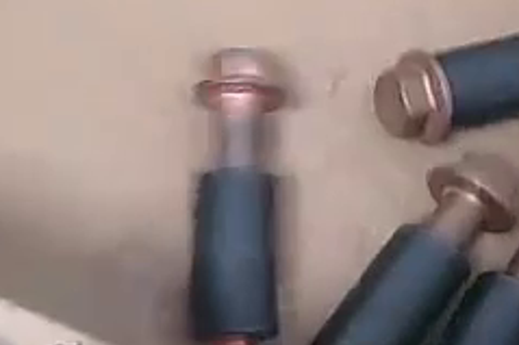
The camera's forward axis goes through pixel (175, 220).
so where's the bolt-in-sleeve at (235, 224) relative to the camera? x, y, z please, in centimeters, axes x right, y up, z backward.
1.3, -0.1, -20.6
